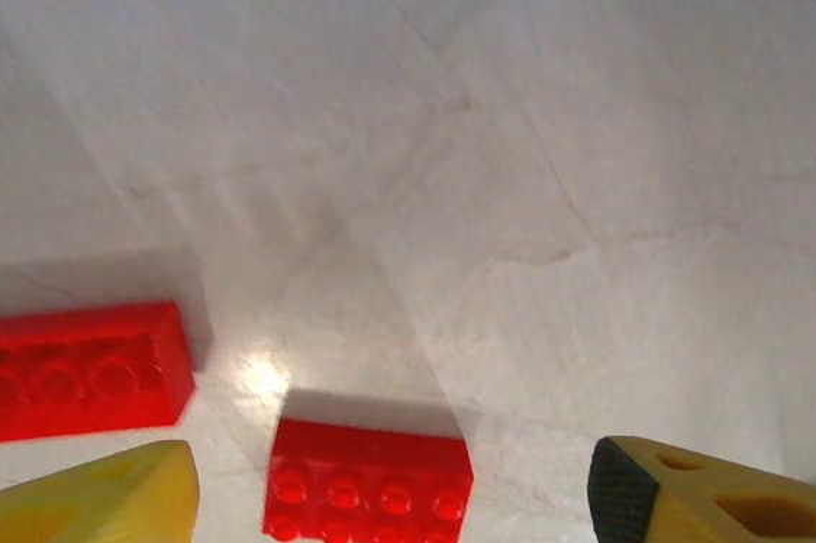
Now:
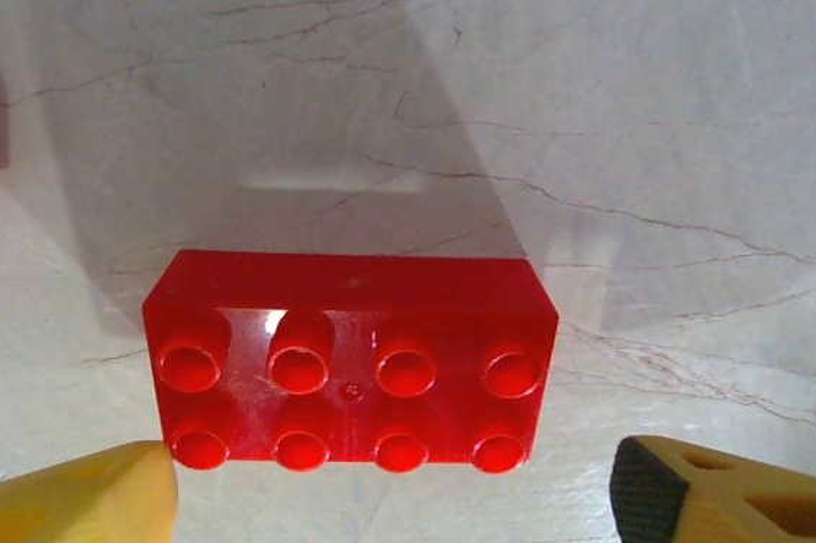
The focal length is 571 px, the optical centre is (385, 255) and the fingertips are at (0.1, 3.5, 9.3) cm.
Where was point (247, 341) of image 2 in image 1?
[318, 478]
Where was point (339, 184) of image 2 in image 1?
[373, 394]
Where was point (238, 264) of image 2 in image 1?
[317, 433]
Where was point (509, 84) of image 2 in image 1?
[463, 356]
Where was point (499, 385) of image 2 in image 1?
[441, 512]
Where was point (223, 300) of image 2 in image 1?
[309, 455]
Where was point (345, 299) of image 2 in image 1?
[370, 459]
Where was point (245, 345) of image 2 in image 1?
[317, 480]
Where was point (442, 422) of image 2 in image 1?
[411, 528]
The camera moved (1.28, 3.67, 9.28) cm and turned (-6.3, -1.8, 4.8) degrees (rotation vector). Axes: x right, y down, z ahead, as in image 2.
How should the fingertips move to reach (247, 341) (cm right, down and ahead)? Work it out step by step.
Same point in image 1: (318, 478)
Lens distortion: small
With the camera's turn undone = (318, 478) rotated by (6.3, 1.8, -4.8) degrees = (354, 412)
Disparity in x = 354 - 247 = 107 px
Pixels from centre = 354 - 385 = -31 px
Depth = (focal length * move right - pixels from centre * move ahead) / disparity = (571 * 1.28 - (-31) * 9.28) / 107 = (730.88 - (-287.68)) / 107 = 1018.56 / 107 = 9.5 cm
Right of the camera = (x - centre x) * depth / focal length = (247 - 385) * 9.5 / 571 = -2.3 cm
Down from the camera = (y - centre y) * depth / focal length = (341 - 255) * 9.5 / 571 = 1.4 cm
Offset = (right, down, depth) - fingertips = (-2.3, 1.4, 9.5) - (0.1, 3.5, 9.3) = (-2.4, -2.1, 0.2) cm
If I closed now, would that point be between the fingertips? maybe
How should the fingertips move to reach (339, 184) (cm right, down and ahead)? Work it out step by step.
Same point in image 1: (373, 394)
Lens distortion: small
With the camera's turn undone = (373, 394) rotated by (6.3, 1.8, -4.8) degrees = (400, 329)
Disparity in y = 329 - 184 = 145 px
Pixels from centre = 329 - 255 = 74 px
Depth = (focal length * move down - pixels from centre * move ahead) / disparity = (571 * 3.67 - 74 * 9.28) / 145 = (2095.57 - 686.72) / 145 = 1408.85 / 145 = 9.7 cm
Right of the camera = (x - centre x) * depth / focal length = (339 - 385) * 9.7 / 571 = -0.8 cm
Down from the camera = (y - centre y) * depth / focal length = (184 - 255) * 9.7 / 571 = -1.2 cm
Offset = (right, down, depth) - fingertips = (-0.8, -1.2, 9.7) - (0.1, 3.5, 9.3) = (-0.9, -4.7, 0.4) cm
If I closed now, would that point be between the fingertips? no
